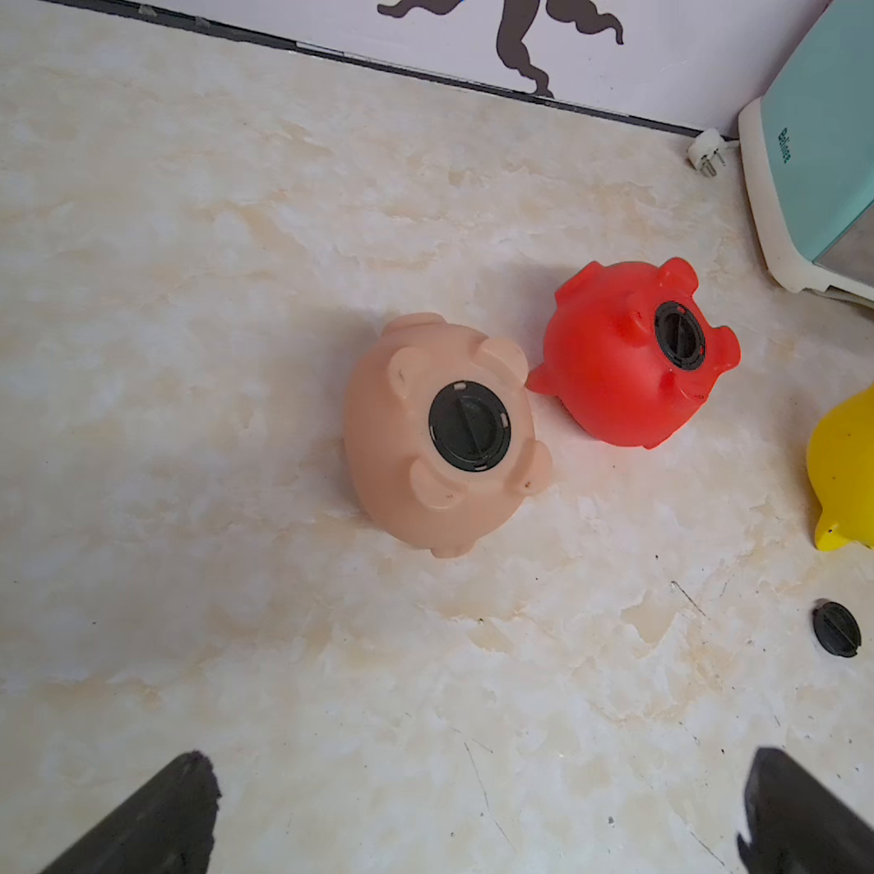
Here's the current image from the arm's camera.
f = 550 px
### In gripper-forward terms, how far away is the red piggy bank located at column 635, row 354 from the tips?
10.3 in

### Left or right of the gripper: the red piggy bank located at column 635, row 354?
right

